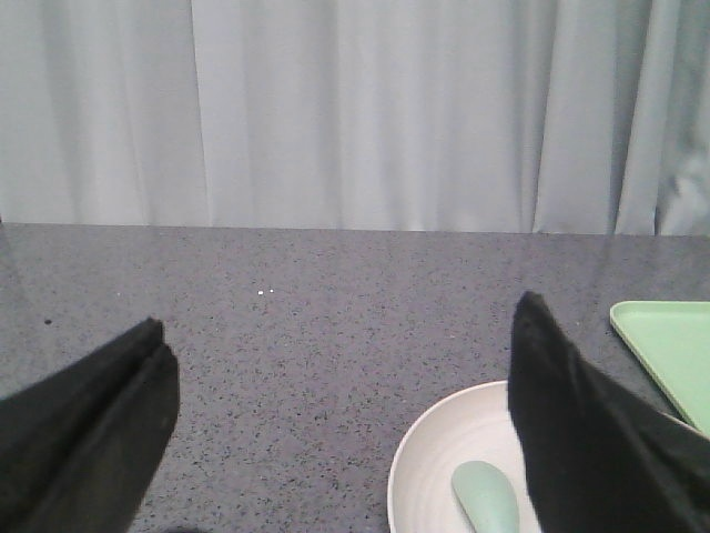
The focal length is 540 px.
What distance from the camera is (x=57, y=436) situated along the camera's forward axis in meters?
0.07

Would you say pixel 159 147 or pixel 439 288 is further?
pixel 159 147

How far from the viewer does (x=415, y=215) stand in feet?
2.40

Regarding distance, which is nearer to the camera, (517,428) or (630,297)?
(517,428)

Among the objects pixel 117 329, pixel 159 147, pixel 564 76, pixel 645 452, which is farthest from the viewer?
pixel 159 147

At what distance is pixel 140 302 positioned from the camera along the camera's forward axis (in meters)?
0.56

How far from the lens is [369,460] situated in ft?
1.22

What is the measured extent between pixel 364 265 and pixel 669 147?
414 millimetres

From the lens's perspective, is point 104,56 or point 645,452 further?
point 104,56

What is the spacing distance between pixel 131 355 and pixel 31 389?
0.050 feet

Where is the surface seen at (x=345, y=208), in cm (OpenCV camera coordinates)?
(-1.4, -4.5, 73.0)

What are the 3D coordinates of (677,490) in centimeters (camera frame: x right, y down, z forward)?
(3.8, 3.0, 6.5)

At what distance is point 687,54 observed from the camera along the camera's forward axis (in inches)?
25.49

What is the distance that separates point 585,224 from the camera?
0.73m

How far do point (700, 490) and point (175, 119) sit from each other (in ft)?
2.30

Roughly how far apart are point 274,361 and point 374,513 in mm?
169

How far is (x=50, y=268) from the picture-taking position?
2.057 ft

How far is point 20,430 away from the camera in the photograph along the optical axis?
0.07 metres

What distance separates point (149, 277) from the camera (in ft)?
2.00

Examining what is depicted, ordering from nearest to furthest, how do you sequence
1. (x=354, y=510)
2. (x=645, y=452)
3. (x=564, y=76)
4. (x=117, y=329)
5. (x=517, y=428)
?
1. (x=645, y=452)
2. (x=517, y=428)
3. (x=354, y=510)
4. (x=117, y=329)
5. (x=564, y=76)

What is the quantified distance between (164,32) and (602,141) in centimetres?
54.5

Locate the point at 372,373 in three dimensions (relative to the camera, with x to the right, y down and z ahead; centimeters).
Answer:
(1.4, 11.0, 45.3)

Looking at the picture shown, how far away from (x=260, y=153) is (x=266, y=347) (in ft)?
0.99
